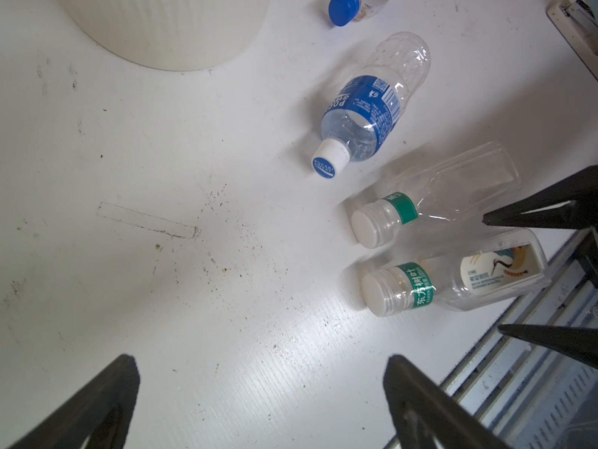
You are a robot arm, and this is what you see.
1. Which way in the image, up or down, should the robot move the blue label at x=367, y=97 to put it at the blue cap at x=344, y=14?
up
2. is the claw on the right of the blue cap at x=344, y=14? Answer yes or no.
no
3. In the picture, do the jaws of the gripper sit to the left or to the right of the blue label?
left
